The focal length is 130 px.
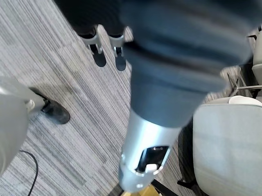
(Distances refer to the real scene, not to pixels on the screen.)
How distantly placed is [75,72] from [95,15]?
1.808ft

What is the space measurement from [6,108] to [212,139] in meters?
0.88

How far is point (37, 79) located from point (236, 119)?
36.89 inches

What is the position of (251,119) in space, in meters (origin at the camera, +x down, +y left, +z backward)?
(0.070, -0.565, -0.613)

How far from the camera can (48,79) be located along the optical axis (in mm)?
528

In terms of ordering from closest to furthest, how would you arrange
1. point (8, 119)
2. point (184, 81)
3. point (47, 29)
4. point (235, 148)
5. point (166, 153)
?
point (184, 81)
point (166, 153)
point (8, 119)
point (47, 29)
point (235, 148)

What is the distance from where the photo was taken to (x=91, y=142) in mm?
628

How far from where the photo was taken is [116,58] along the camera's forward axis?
0.18 meters

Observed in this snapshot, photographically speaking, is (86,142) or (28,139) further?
(86,142)

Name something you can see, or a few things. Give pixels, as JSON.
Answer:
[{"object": "grey striped floor", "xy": [62, 81]}]

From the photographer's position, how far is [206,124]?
779mm

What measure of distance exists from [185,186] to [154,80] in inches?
46.02

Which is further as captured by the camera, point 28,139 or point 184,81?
point 28,139

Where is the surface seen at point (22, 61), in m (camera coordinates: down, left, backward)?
(-0.166, 0.420, -0.482)

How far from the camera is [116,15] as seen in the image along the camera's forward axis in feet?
0.28

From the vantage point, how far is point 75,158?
1.954ft

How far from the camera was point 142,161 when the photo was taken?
104 millimetres

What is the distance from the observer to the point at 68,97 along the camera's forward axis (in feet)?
1.87
